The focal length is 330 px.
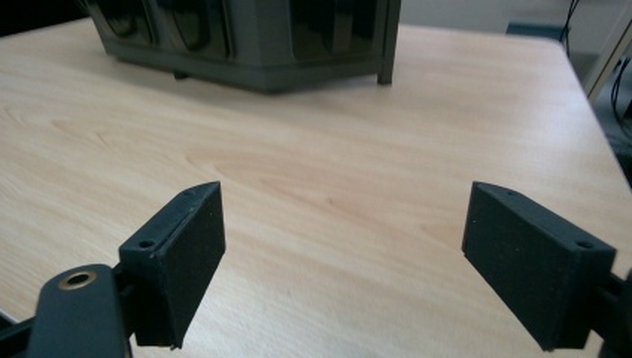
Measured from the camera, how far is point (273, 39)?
204 mm

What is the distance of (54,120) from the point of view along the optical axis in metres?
0.21

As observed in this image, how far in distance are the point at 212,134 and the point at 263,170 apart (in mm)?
51

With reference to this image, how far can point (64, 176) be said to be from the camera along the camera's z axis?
0.539 ft

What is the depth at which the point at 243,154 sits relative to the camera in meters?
0.18

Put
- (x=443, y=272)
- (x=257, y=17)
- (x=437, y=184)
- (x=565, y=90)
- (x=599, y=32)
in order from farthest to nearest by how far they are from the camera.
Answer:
(x=599, y=32)
(x=565, y=90)
(x=257, y=17)
(x=437, y=184)
(x=443, y=272)

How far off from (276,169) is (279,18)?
0.323ft

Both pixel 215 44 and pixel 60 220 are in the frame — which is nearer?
pixel 60 220

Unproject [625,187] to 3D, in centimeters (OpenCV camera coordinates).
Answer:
(14.5, 0.4, 15.1)

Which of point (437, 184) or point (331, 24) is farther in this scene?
point (331, 24)

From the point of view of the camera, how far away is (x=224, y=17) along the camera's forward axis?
0.672 ft

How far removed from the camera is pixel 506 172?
16.1 cm

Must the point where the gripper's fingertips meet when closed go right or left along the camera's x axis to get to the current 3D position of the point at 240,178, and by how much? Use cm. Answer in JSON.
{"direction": "left", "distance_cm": 4.6}

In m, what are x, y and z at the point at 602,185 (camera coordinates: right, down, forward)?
(0.136, 0.003, 0.152)

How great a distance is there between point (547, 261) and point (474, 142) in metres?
0.14

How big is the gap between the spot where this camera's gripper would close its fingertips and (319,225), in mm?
27

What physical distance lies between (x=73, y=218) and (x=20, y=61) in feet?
0.92

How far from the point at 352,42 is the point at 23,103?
242mm

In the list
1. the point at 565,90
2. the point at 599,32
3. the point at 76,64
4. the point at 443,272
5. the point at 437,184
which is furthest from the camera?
the point at 599,32

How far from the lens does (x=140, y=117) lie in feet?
0.70

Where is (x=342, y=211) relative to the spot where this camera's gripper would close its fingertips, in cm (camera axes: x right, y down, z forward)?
(0.3, 0.8, 2.9)

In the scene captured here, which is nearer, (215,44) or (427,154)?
(427,154)

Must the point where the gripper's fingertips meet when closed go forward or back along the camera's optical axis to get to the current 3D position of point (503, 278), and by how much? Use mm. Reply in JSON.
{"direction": "back", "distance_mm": 44}

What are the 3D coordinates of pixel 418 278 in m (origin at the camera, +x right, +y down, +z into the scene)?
(0.036, 0.035, 0.114)

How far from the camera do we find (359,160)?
17.1 centimetres

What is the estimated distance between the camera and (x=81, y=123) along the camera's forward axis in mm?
210
